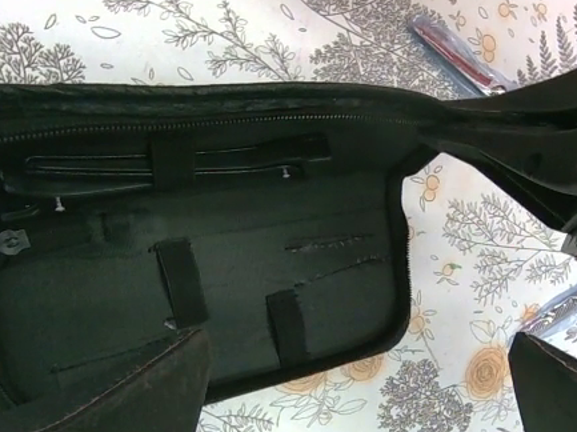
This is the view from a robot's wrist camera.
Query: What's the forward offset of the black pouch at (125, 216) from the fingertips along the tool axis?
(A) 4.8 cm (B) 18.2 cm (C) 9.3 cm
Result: (C)
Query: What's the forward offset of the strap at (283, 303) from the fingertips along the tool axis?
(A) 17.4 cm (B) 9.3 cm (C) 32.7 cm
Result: (B)
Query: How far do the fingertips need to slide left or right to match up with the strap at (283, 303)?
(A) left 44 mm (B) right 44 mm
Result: (A)
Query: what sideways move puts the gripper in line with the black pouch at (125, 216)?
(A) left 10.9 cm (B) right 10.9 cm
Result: (A)
